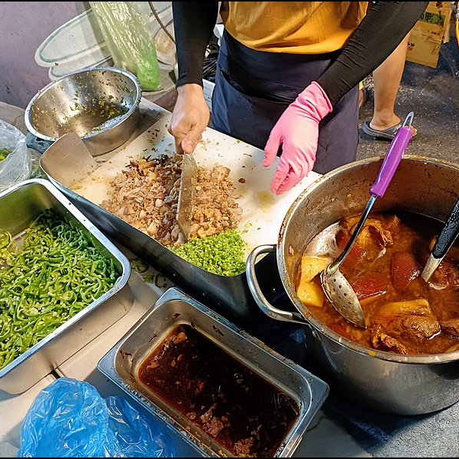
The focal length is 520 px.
What does the rectangular metal tray seen at (224,340) measure across?
a: 15 inches
b: 7 inches
c: 30 inches
Answer: b
Compare the depth of the rectangular metal tray seen at (224,340) and the blue plastic bag. Which is farther?
a: the rectangular metal tray
b: the blue plastic bag
Answer: a
Tell me the distance from the viewpoint to the slotted ladle.
a: 17 inches
b: 29 inches
Answer: b
What size is the slotted ladle along its longest edge?
a: 6 inches
b: 12 inches
Answer: b
